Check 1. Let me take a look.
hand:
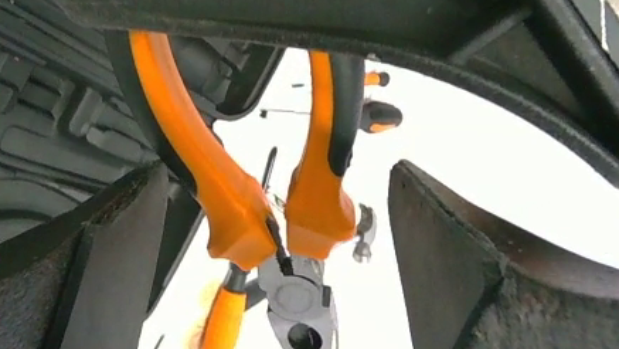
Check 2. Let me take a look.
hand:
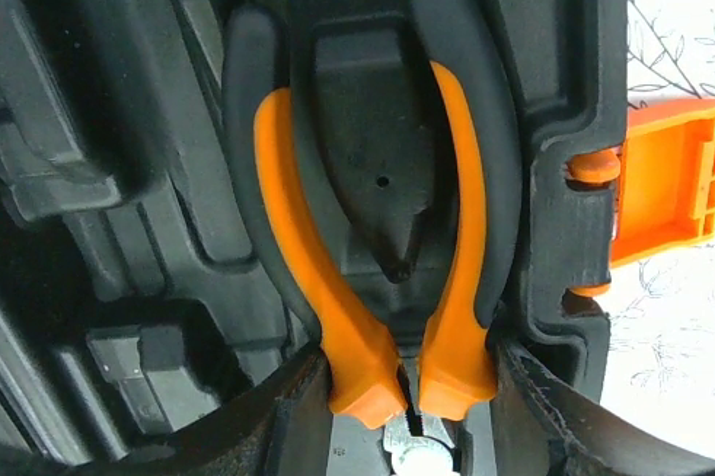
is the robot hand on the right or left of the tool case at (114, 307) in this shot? Right
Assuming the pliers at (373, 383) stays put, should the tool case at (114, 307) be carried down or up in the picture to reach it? Down
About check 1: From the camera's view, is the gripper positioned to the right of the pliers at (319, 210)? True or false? False
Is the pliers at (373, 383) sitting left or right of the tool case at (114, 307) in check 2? Right
